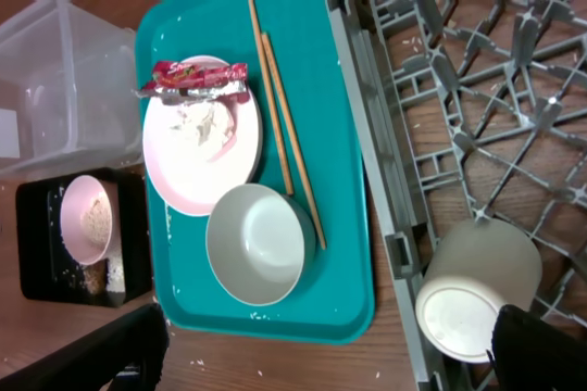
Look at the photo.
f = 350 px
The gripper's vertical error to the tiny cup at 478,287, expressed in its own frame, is 0.056 m down.
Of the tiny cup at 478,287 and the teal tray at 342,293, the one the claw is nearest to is the tiny cup.
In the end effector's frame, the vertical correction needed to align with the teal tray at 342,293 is 0.168 m down.
